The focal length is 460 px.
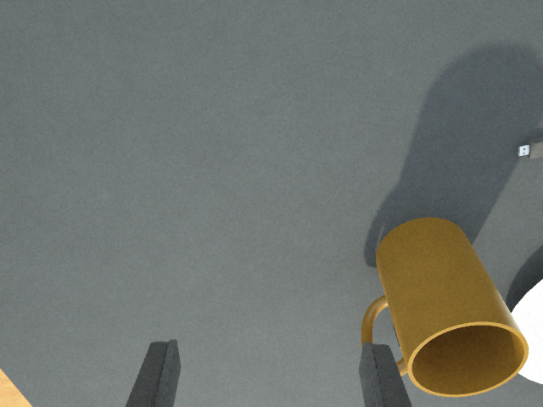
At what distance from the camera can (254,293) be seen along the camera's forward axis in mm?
435

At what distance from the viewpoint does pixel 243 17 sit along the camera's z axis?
296 millimetres

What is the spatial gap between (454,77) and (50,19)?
27.2 centimetres

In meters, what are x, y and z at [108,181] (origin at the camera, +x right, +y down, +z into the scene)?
(-0.130, -0.017, 0.364)

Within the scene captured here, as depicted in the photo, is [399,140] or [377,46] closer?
[377,46]

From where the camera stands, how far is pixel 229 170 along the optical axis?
14.15 inches

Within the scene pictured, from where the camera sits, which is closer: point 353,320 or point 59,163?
point 59,163

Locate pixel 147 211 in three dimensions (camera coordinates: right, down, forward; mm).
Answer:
(-103, 7, 381)

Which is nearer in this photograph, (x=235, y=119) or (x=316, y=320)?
(x=235, y=119)

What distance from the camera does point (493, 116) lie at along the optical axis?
0.335 metres

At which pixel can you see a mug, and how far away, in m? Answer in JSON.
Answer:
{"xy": [439, 302], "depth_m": 0.312}

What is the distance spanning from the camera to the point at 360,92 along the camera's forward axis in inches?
12.77

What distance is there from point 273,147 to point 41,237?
21.8 centimetres

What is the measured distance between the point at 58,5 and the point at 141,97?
0.075 m

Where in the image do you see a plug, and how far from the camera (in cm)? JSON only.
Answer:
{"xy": [532, 148], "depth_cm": 34.2}

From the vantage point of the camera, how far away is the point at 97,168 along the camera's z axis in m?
0.357

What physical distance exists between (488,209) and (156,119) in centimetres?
27.7

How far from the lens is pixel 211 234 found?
0.395 meters

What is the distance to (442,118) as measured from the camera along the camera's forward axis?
336 mm
